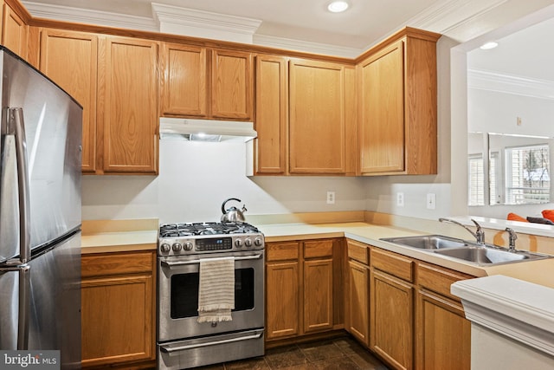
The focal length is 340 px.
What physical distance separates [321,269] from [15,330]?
2.01 meters

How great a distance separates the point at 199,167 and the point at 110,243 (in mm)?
991

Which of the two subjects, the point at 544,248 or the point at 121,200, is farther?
the point at 121,200

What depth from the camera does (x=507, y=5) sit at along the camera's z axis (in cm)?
212

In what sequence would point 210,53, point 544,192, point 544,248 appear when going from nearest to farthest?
point 544,248, point 210,53, point 544,192

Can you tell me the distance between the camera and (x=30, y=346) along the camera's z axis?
1.21 m

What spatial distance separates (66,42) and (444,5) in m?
2.77

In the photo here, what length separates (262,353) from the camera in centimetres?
251

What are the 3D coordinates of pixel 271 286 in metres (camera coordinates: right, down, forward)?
(-0.04, 0.76, 2.58)

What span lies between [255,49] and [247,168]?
102cm

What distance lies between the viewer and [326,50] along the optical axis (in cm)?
342

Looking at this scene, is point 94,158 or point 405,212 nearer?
point 94,158

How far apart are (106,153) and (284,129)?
141cm

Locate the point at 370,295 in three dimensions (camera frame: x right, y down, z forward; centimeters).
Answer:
(67, 78, 244)

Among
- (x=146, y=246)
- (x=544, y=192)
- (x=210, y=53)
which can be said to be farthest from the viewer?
(x=544, y=192)

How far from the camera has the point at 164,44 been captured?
2.65 metres

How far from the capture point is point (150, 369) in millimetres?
2375

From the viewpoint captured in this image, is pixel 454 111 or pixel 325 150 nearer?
pixel 454 111

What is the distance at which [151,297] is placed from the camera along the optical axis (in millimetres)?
2312

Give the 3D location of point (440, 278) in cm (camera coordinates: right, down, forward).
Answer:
(87, 50, 183)

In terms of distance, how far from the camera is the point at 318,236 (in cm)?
270

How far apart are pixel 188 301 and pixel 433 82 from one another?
239 centimetres

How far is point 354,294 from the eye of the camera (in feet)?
8.64
